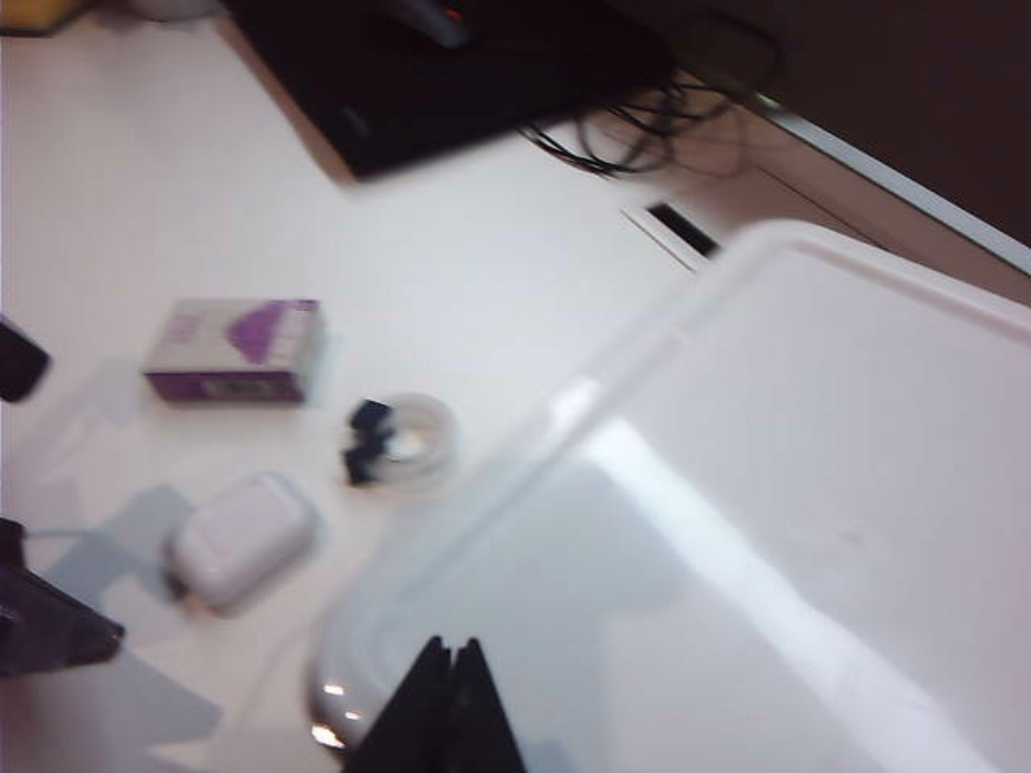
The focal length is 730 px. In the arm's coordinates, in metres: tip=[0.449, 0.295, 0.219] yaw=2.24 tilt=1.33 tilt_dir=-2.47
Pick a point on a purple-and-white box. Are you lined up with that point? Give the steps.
Purple-and-white box: at (223, 350)
Going straight down, the gripper lands: below the picture
Gap right in the picture: about -0.145 m
Gap up in the picture: about 0.223 m
Picture right, in the arm's axes = (cos(yaw), sin(yaw)) = (cos(2.24), sin(2.24)) = (-0.620, 0.784)
Picture up, in the arm's axes = (-sin(yaw), cos(yaw)) = (-0.784, -0.620)
Move = gap right * picture right + gap up * picture up = -0.145 * (-0.620, 0.784) + 0.223 * (-0.784, -0.620) = (-0.085, -0.252) m
Goal = tip + move = (0.449, 0.295) + (-0.085, -0.252) = (0.364, 0.043) m
Length of the move = sqrt((-0.085)^2 + (-0.252)^2) = 0.266 m
Lined up (within 0.02 m)? 0.266 >= 0.02, so no
